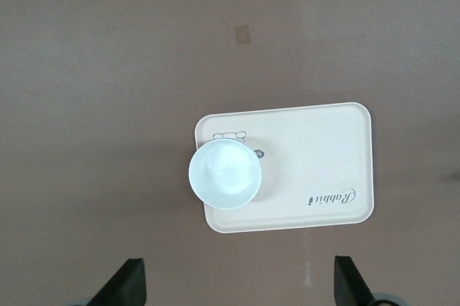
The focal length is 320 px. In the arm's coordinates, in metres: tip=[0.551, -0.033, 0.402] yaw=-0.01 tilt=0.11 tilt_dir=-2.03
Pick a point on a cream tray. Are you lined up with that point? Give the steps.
Cream tray: pixel (325, 155)
Where the gripper would land: (266, 134)
Error right in the image ~ 0.103 m
Error up in the image ~ -0.040 m
Image right, in the arm's axes = (cos(yaw), sin(yaw)) = (cos(-0.01), sin(-0.01)) = (1.000, -0.010)
Image up, in the arm's axes = (-sin(yaw), cos(yaw)) = (0.010, 1.000)
Move = error right * image right + error up * image up = 0.103 * (1.000, -0.010) + (-0.040) * (0.010, 1.000) = (0.103, -0.041) m
Target = tip + move = (0.551, -0.033) + (0.103, -0.041) = (0.654, -0.074) m
Distance to move = sqrt(0.103**2 + (-0.041)**2) = 0.111 m
Lined up (within 0.02 m)? 0.111 >= 0.02, so no
